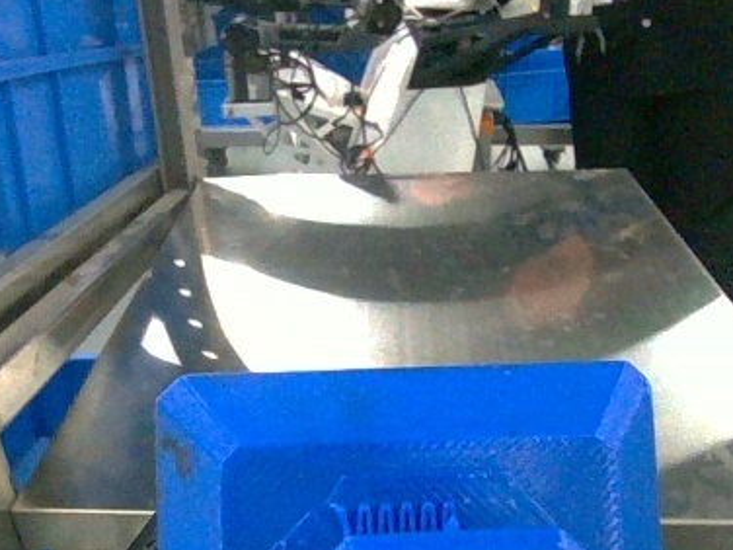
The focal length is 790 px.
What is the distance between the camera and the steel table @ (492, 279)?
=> Approximately 76.5 cm.
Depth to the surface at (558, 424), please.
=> 6.8 cm or so.
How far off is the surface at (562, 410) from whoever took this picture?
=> Somewhere near 7.0 cm.
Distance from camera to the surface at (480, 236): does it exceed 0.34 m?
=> yes
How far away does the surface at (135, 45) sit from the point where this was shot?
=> It's roughly 103.1 cm from the lens.
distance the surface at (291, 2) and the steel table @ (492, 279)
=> About 93.2 cm apart.
